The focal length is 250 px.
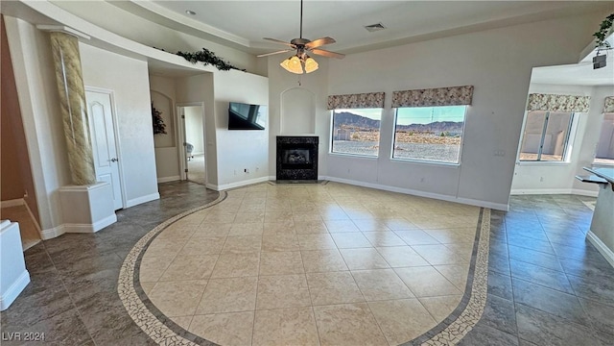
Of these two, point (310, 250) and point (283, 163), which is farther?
point (283, 163)

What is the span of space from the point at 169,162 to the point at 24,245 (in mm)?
3941

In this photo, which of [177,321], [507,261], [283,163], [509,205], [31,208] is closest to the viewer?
[177,321]

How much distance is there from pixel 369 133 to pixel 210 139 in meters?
4.09

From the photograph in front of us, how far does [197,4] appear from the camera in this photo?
445 cm

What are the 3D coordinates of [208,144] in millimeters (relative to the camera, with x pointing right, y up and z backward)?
(-2448, 705, -6344)

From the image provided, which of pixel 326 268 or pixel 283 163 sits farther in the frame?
pixel 283 163

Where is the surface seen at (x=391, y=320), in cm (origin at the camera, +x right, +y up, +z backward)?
(73, -126, -218)

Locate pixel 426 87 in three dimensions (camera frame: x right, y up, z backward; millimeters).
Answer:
(2670, 1898, -5695)

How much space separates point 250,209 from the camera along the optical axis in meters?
4.94

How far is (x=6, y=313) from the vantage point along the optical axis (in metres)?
2.16

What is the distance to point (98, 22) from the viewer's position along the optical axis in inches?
169

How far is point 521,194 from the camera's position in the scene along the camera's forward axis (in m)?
6.42

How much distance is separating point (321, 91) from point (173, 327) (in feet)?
21.0

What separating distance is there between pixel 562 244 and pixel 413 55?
4.43m

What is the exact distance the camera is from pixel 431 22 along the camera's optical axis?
4887mm

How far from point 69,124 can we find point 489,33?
726 cm

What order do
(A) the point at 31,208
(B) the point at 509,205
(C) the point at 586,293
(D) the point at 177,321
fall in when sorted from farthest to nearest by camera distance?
1. (B) the point at 509,205
2. (A) the point at 31,208
3. (C) the point at 586,293
4. (D) the point at 177,321

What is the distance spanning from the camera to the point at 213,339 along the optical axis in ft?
6.40

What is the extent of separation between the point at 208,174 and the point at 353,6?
4871mm

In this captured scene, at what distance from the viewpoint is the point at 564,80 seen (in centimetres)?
564

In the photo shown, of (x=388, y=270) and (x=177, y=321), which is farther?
(x=388, y=270)

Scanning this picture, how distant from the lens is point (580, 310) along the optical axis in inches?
92.1
